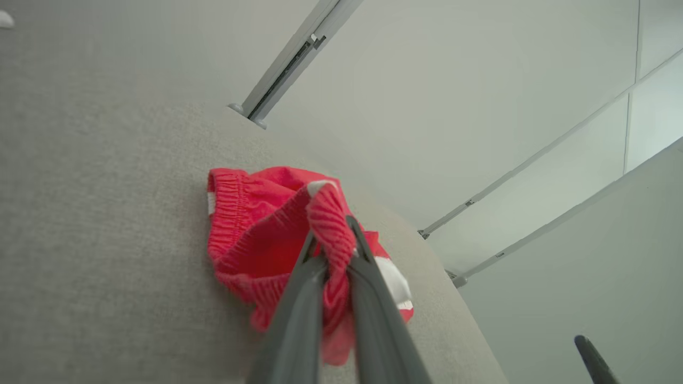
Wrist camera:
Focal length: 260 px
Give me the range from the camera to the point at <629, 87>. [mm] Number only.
967
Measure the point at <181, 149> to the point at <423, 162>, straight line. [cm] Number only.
90.9
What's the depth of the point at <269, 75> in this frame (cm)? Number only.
65.4
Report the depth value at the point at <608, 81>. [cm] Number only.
92.5
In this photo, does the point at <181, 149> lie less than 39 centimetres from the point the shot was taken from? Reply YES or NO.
YES
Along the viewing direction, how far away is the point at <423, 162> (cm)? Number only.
100.0
